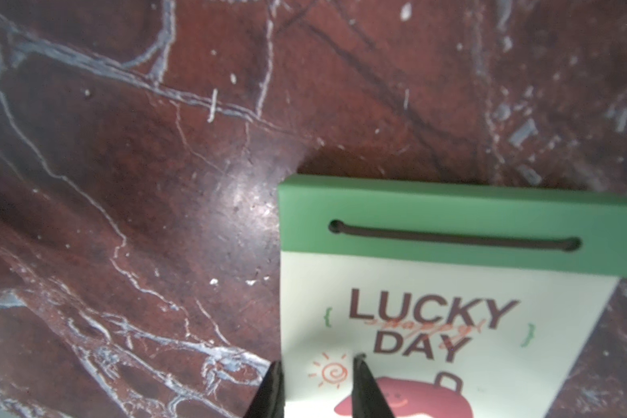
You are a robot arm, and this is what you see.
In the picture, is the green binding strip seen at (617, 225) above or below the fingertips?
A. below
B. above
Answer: B
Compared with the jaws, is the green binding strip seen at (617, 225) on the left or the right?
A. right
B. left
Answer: A
